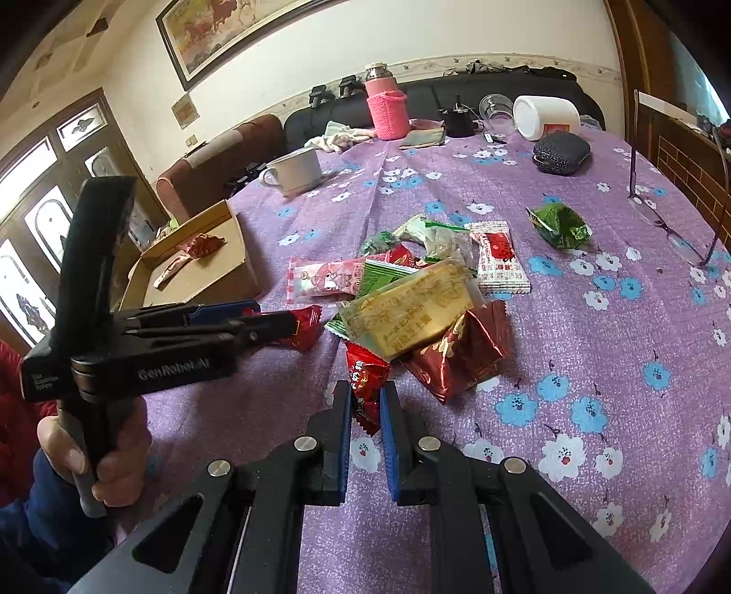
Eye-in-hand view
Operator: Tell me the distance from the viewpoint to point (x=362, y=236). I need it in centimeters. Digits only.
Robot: 26.8
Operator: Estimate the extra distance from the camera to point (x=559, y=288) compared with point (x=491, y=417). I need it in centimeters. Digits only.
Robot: 3.4
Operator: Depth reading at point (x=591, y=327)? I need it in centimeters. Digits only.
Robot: 13.4
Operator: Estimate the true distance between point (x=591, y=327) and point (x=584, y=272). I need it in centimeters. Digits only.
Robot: 5.5
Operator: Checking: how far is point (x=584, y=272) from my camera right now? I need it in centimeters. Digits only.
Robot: 16.2
